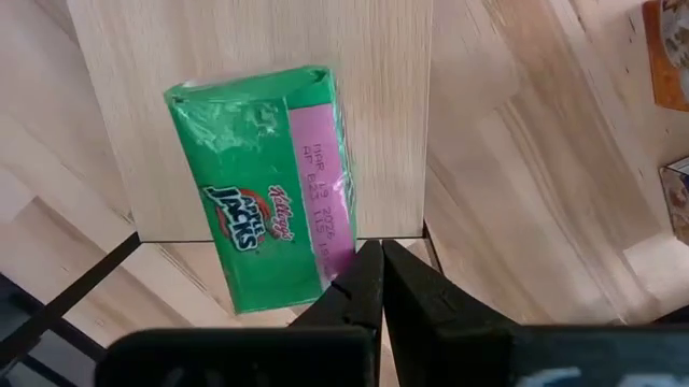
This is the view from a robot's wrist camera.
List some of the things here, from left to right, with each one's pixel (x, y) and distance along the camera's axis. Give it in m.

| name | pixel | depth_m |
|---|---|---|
| green cereal box | [266, 154] | 0.090 |
| brown box | [668, 94] | 0.230 |

